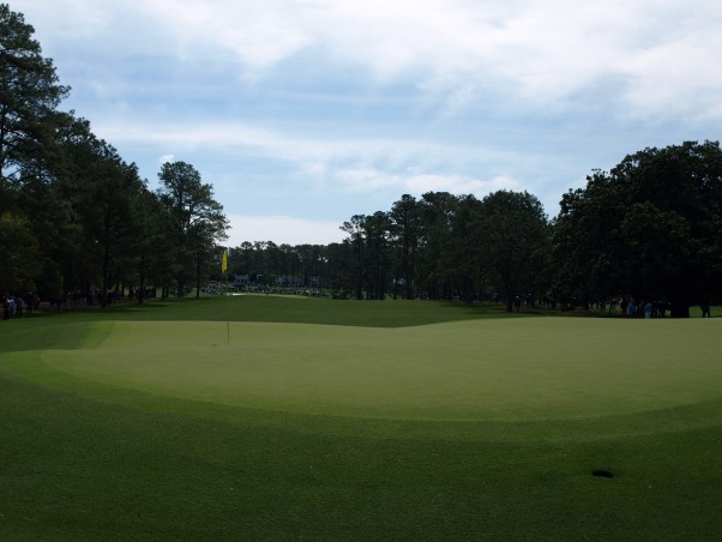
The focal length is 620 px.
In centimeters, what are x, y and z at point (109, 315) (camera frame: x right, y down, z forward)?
(-2006, 359, 4982)

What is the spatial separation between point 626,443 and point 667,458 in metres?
0.50

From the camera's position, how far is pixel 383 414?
365 inches

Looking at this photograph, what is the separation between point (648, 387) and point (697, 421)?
255 centimetres

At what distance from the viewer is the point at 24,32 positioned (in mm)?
47236

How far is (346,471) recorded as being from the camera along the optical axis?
7.14 meters

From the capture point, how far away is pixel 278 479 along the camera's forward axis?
6.96 m

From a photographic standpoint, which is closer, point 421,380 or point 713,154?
point 421,380

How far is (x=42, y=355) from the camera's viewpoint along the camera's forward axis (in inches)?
610

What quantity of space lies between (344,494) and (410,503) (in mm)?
708

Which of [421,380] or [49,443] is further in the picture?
[421,380]

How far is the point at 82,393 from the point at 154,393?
1.16 meters

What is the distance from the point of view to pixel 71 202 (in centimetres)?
5339

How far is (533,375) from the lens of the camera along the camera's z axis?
13.0m

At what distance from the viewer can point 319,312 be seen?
59184 millimetres

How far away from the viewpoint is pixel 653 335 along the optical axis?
2469 centimetres

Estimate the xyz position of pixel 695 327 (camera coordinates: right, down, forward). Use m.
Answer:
(15.01, 2.56, 28.11)

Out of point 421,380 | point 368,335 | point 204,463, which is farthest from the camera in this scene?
point 368,335

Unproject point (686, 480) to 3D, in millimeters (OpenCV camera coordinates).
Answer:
(3682, 2367, 7078)

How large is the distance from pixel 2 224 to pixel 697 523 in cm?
5253

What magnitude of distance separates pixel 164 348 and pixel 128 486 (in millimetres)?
14089

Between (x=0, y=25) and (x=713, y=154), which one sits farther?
(x=713, y=154)

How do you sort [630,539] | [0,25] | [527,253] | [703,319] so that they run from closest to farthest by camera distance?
[630,539] < [703,319] < [0,25] < [527,253]
